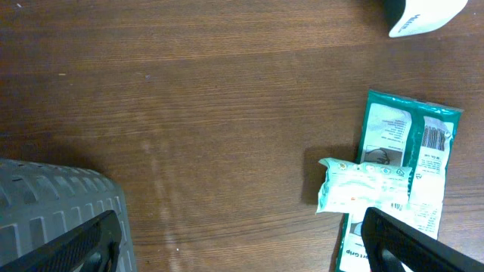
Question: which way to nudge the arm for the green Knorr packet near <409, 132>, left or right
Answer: right

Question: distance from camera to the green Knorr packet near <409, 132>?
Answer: I'd say 14.0 inches.

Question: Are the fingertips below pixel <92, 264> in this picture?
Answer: No.

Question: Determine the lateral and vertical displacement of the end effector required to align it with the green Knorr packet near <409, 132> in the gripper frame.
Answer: Move 9.6 inches to the right and 3.1 inches down.

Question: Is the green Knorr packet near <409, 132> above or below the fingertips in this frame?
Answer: In the frame, the green Knorr packet near <409, 132> is above the fingertips.

